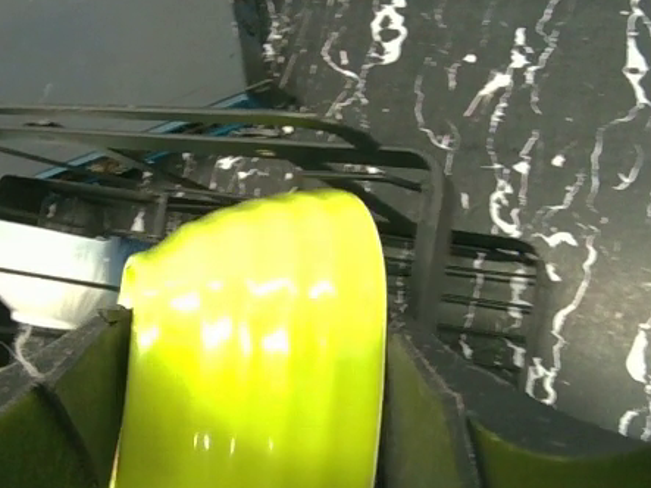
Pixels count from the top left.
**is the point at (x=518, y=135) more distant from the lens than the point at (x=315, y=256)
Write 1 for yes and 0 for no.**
1

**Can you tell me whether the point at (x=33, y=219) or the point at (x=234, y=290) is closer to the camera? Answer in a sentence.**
In this photo, of the point at (x=33, y=219) and the point at (x=234, y=290), the one closer to the camera is the point at (x=234, y=290).

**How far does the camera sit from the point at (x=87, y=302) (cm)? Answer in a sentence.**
In camera coordinates, the point at (x=87, y=302) has a depth of 40.0 cm.

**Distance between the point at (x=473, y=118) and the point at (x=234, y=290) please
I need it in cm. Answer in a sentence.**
The 3D distance between the point at (x=473, y=118) and the point at (x=234, y=290) comes to 31.2 cm.

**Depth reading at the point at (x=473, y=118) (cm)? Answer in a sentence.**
Relative to the camera, the point at (x=473, y=118) sits at a depth of 41.9 cm.

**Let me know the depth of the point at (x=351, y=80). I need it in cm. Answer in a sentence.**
Relative to the camera, the point at (x=351, y=80) sits at a depth of 45.8 cm.

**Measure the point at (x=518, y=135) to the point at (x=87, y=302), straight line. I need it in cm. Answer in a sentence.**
The distance from the point at (x=518, y=135) to the point at (x=87, y=302) is 29.2 cm.

